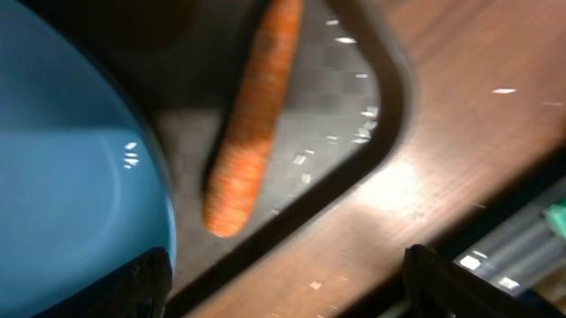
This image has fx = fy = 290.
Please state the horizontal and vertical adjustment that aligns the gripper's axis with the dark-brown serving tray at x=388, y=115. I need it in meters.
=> right by 0.058, up by 0.025
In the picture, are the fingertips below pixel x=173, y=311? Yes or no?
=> No
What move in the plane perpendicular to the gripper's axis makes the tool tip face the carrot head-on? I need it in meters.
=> left by 0.017, up by 0.018
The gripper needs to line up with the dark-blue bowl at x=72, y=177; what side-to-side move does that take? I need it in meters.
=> left by 0.114
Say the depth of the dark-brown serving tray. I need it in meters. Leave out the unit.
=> 0.158
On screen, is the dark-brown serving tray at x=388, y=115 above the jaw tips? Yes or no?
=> Yes
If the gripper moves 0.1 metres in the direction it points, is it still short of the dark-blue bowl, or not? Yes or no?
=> No
